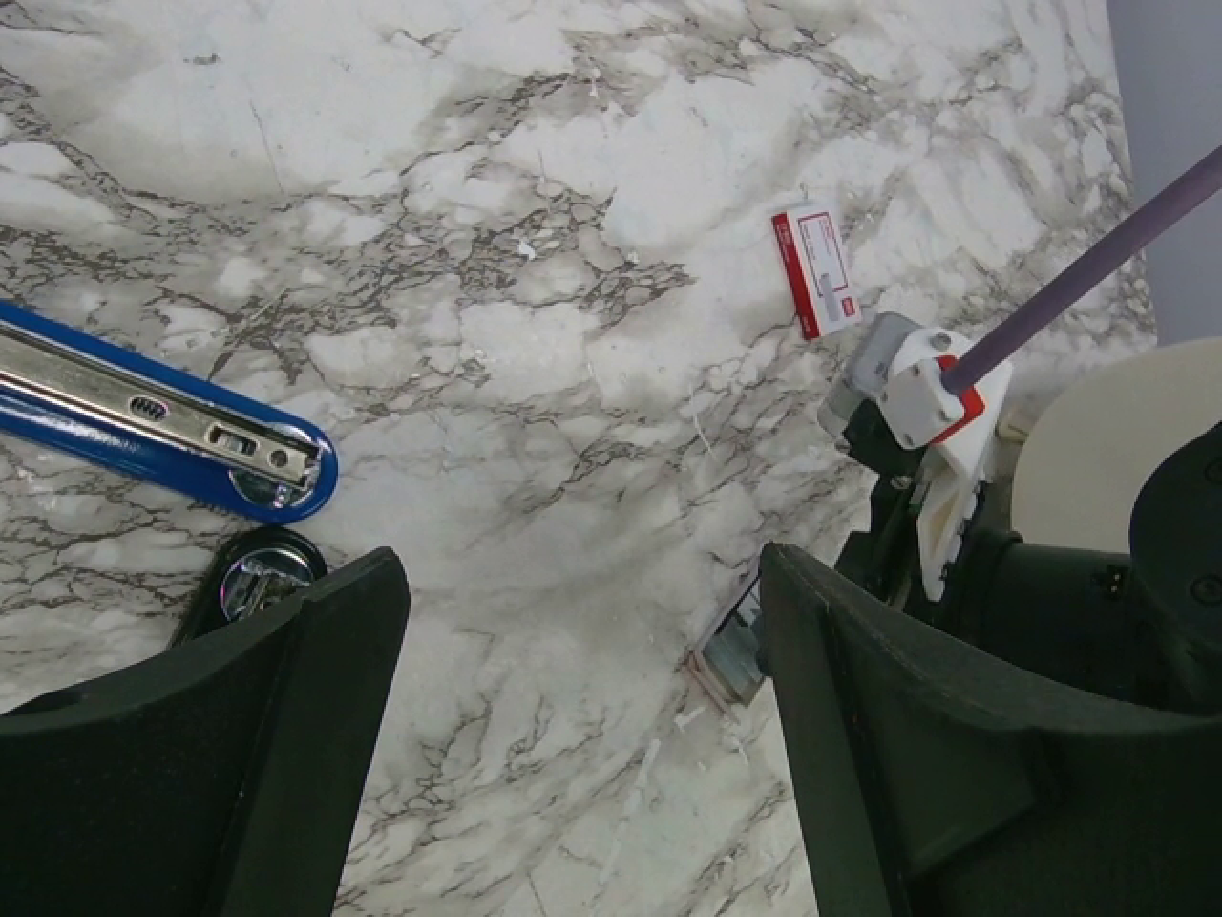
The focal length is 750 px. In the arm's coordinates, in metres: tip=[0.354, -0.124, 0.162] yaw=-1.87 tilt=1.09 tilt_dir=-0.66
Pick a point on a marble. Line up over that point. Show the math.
Marble: pixel (573, 640)
Spot straight below the gripper: (367, 554)
Error right in the image ≈ 0.088 m
Error up in the image ≈ -0.038 m
Image right, in the arm's axes = (cos(yaw), sin(yaw)) = (cos(-1.87), sin(-1.87)) = (-0.295, -0.956)
Image up, in the arm's axes = (-sin(yaw), cos(yaw)) = (0.956, -0.295)
Move = error right × image right + error up × image up = 0.088 × (-0.295, -0.956) + (-0.038) × (0.956, -0.295) = (-0.062, -0.073) m
Target = tip + move = (0.354, -0.124) + (-0.062, -0.073) = (0.292, -0.197) m
Length of the move = √((-0.062)² + (-0.073)²) = 0.096 m
Lined up before moving (within 0.02 m)? 0.096 ≥ 0.02, so no
